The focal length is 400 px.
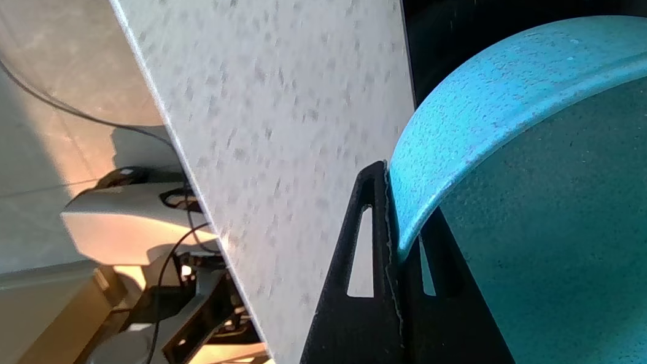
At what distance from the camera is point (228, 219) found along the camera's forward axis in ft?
0.620

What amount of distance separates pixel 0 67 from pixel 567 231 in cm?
128.8

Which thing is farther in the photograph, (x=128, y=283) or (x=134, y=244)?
(x=128, y=283)

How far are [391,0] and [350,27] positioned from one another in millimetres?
19

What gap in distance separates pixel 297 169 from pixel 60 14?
1.064 m

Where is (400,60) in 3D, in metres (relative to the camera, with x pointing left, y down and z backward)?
(-0.033, -0.052, -0.170)

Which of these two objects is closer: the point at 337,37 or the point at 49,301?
the point at 337,37

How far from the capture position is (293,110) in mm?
175

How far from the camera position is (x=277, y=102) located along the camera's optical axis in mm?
173

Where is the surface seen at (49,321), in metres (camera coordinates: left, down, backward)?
(0.736, 0.376, -1.104)

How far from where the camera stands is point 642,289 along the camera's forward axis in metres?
0.160

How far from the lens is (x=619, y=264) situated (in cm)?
16.7

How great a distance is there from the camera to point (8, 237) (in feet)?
4.138

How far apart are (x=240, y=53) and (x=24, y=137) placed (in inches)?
48.22

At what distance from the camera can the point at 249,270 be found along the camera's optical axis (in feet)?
0.664

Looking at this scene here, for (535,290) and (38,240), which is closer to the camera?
(535,290)

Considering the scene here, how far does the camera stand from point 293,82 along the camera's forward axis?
171mm

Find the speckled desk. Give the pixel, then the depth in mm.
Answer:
(274, 123), 176 mm
